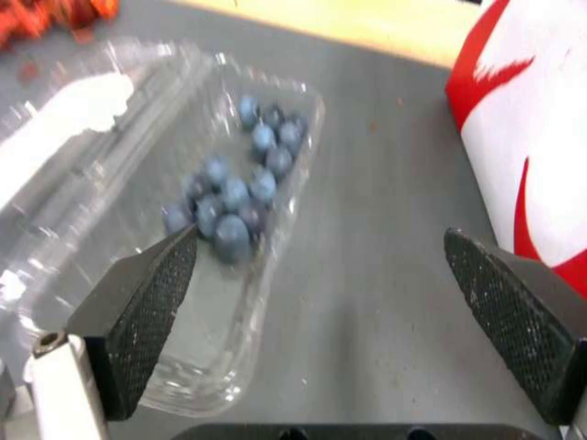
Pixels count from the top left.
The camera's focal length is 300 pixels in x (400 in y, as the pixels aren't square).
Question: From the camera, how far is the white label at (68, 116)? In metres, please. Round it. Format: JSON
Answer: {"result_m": 0.20}

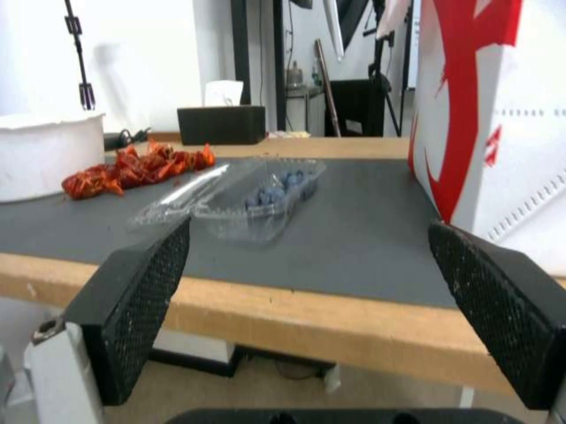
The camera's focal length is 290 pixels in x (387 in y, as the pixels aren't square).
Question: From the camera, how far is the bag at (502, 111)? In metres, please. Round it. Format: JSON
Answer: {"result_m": 0.21}

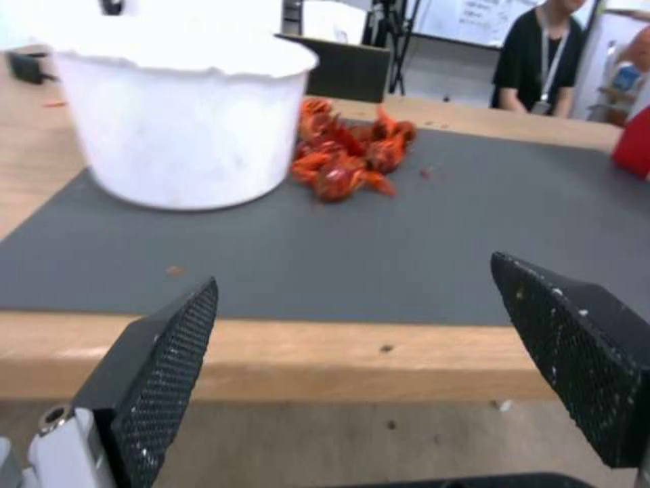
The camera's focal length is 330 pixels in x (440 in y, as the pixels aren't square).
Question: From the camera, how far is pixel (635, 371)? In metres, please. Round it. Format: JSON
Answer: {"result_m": 0.07}

